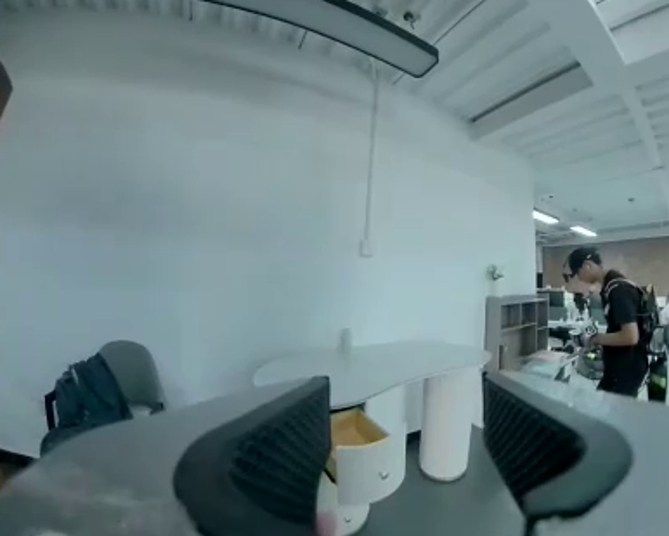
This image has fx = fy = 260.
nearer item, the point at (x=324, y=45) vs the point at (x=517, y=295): The point at (x=324, y=45)
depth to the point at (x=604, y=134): 1.41 m
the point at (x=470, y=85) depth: 1.45 m
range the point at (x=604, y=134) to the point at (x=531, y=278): 1.65 m
